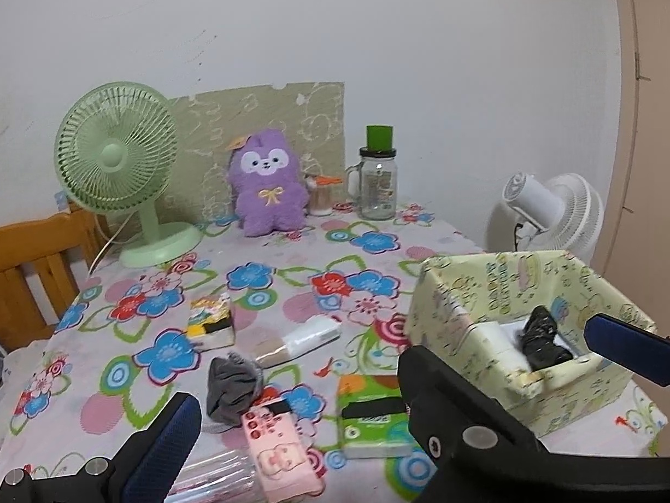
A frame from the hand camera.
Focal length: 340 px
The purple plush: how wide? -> 136 millimeters
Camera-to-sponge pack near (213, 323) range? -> 348 millimeters
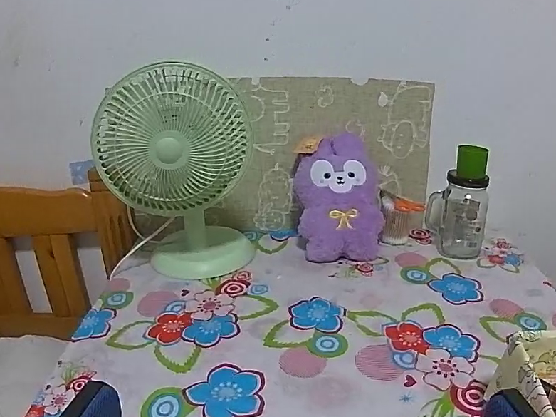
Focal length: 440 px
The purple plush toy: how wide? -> 127 millimeters
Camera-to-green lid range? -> 649 millimeters
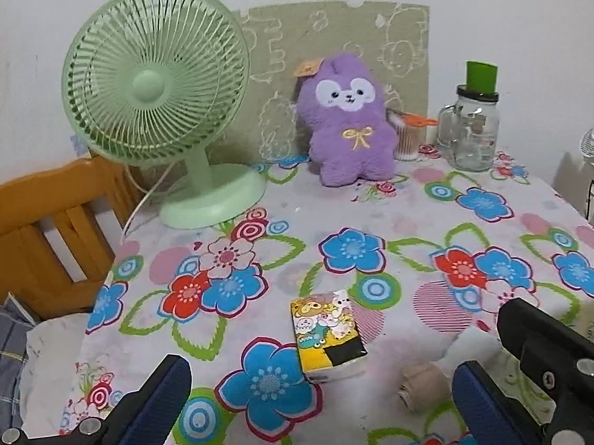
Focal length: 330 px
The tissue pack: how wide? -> 51 millimeters
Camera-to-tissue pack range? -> 254 millimeters
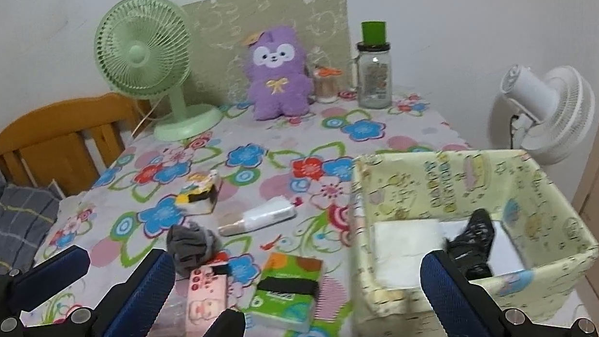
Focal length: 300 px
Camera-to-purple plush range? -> 605 millimeters
